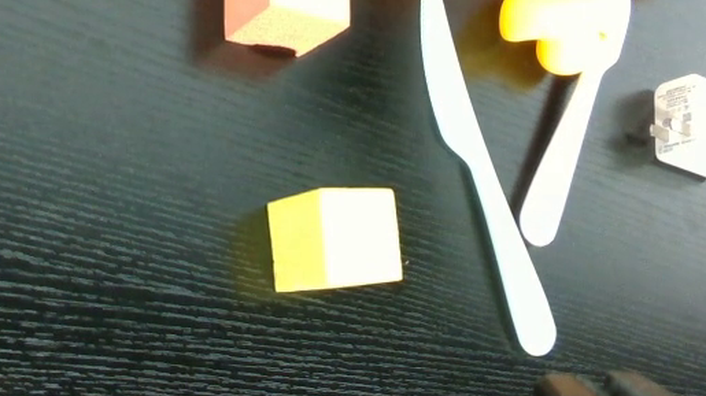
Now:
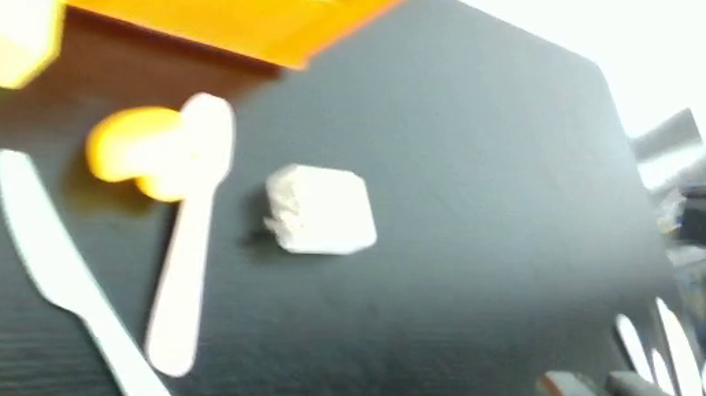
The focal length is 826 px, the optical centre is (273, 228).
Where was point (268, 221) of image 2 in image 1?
[651, 125]
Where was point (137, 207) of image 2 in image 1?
[527, 77]
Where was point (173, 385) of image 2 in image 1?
[534, 255]
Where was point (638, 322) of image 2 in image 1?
out of view
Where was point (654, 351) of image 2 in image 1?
out of view
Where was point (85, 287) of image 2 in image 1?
[475, 137]
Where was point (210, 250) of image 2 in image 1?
[586, 138]
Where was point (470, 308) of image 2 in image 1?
out of view
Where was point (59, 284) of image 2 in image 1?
[454, 127]
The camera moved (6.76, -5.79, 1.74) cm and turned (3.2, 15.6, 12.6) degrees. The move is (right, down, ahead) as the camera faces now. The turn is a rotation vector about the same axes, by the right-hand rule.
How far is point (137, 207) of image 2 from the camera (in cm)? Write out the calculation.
In image 1: (527, 77)
Lens distortion: small
Without the rotation = (527, 77) rotated by (-3.2, -15.6, -12.6) degrees = (263, 104)
Shift in x = 263 − 137 = 126 px
Pixels from centre = 263 − 273 = -10 px
Depth = (focal length × move right − pixels from centre × move ahead) ÷ shift = (826 × 6.76 − (-10) × 1.74) ÷ 126 = (5583.76 − (-17.4)) ÷ 126 = 5601.16 ÷ 126 = 44.5 cm
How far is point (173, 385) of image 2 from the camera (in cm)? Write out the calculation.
In image 1: (534, 255)
Lens distortion: small
Without the rotation = (534, 255) rotated by (-3.2, -15.6, -12.6) degrees = (307, 268)
Shift in x = 307 − 173 = 134 px
Pixels from centre = 307 − 273 = 34 px
Depth = (focal length × move right − pixels from centre × move ahead) ÷ shift = (826 × 6.76 − 34 × 1.74) ÷ 134 = (5583.76 − 59.16) ÷ 134 = 5524.6 ÷ 134 = 41.2 cm
